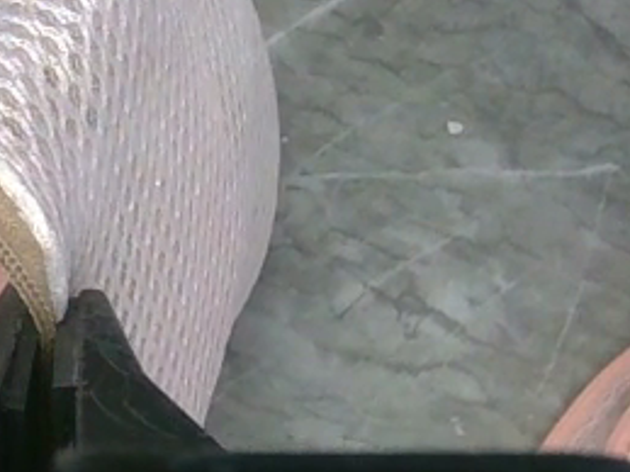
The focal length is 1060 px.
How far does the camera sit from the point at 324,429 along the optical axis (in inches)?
12.71

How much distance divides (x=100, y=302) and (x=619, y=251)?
0.224 m

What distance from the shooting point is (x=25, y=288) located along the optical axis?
129 mm

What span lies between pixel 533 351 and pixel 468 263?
0.106 ft

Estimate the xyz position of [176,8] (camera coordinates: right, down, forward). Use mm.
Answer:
(-26, -42, 191)

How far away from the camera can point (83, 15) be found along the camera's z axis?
0.161m

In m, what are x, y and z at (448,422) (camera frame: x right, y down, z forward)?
(0.037, 0.054, 0.327)

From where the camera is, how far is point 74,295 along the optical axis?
0.134 m

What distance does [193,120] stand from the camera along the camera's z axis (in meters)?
0.197

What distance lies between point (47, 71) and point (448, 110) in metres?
0.177

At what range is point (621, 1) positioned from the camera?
1.027 ft

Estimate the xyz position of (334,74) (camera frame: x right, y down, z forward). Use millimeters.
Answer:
(4, -46, 306)

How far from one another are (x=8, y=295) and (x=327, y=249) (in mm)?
188

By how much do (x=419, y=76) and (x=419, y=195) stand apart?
0.112ft

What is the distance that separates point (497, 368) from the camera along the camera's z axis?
1.070 ft

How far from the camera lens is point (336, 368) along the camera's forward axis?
32.0 cm

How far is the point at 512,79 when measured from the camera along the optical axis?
31.3 cm

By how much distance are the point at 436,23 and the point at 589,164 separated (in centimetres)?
5.9
